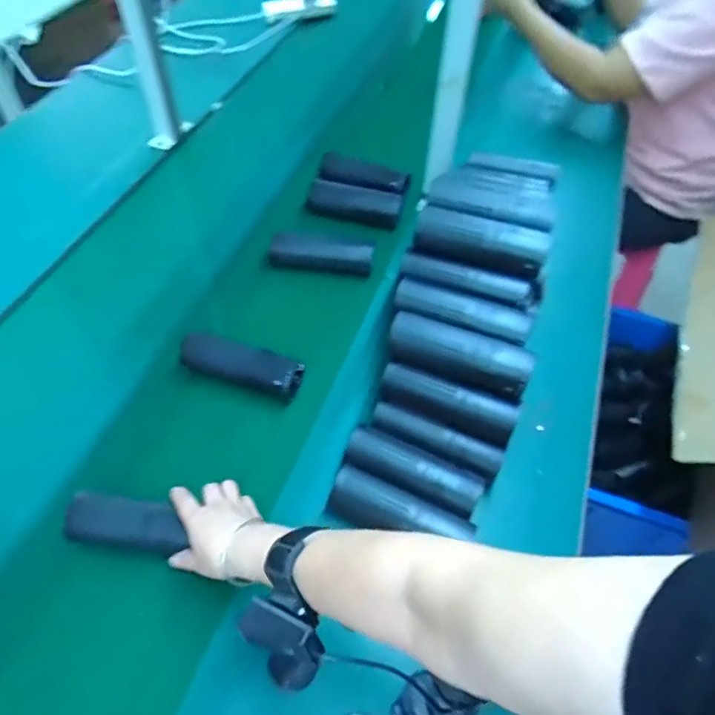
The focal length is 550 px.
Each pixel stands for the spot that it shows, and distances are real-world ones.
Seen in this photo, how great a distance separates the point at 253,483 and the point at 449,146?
2.021 ft

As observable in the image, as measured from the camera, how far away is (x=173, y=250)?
0.982 meters

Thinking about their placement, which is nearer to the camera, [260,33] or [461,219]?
[461,219]

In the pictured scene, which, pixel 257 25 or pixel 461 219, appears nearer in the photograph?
pixel 461 219

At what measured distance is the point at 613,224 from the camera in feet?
3.120

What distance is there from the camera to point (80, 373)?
2.986 ft

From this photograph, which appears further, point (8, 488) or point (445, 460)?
point (8, 488)

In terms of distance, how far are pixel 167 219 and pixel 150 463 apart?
0.540 meters

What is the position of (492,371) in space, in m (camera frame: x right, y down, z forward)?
(0.147, 0.015, 0.601)

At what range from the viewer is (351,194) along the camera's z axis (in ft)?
3.022

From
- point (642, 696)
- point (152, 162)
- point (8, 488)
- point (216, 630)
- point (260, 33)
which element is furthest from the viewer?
point (260, 33)

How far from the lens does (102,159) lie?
1049mm

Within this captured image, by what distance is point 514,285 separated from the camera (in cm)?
68.1

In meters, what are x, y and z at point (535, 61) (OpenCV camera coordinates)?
(0.395, -0.659, 1.229)

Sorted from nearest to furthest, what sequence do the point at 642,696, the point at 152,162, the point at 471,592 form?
1. the point at 642,696
2. the point at 471,592
3. the point at 152,162

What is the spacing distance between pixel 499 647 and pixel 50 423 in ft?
2.645

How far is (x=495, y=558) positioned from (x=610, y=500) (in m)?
0.891

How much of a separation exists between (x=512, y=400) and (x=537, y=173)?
1.718 ft

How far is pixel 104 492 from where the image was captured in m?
0.614

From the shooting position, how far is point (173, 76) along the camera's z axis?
1.203 metres

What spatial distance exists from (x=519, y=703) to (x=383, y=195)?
778 mm

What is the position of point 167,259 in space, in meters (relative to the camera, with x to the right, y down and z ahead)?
(-0.336, -0.173, 0.975)

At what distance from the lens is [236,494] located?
0.595m
